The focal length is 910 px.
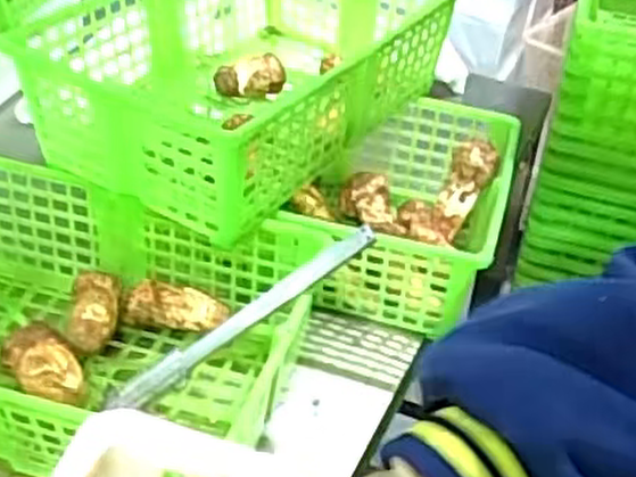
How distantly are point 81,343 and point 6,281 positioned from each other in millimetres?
115

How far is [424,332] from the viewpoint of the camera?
726 mm

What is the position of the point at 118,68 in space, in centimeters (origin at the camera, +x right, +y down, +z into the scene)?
(-15.7, -13.3, 72.5)

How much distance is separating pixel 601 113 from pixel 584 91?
24 millimetres

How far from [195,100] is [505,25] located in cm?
100.7

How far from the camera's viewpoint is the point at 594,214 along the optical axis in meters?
0.793

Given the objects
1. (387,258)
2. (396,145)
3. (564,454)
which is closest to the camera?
(564,454)

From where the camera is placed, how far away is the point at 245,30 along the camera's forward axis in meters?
0.843

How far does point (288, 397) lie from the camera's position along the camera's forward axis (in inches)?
26.19

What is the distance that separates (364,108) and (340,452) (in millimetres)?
280

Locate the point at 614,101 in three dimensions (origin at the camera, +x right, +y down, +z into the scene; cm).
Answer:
(23.7, -10.9, 72.4)

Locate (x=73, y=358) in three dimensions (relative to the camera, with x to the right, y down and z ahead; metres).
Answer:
(-0.168, 0.082, 0.627)

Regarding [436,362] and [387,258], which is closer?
[436,362]

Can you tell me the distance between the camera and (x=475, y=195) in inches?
31.19

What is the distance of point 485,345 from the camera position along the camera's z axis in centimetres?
35.7

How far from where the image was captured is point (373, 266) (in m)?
0.698

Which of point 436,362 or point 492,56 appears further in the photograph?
point 492,56

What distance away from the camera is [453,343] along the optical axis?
14.30 inches

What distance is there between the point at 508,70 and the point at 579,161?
1.005 meters

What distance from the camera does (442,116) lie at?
810mm

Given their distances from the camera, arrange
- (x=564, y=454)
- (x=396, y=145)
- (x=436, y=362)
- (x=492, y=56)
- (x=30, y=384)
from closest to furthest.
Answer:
(x=564, y=454) < (x=436, y=362) < (x=30, y=384) < (x=396, y=145) < (x=492, y=56)

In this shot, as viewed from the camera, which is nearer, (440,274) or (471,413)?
(471,413)

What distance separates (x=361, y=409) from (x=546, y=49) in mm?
1216
